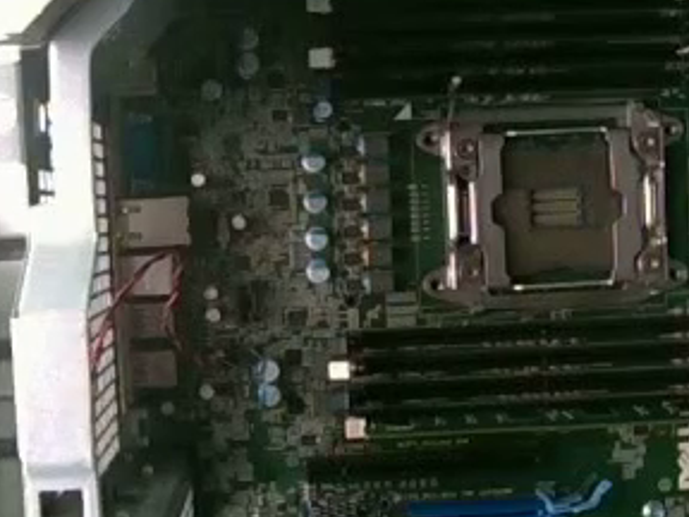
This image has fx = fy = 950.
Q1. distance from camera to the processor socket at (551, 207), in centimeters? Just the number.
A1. 36.2

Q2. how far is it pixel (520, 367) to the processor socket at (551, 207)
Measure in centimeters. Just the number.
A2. 6.2

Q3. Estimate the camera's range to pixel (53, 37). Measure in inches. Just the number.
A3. 8.6

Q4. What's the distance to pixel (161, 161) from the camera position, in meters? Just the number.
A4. 0.348

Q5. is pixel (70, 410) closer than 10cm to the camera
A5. no

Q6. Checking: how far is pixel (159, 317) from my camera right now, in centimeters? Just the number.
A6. 34.4

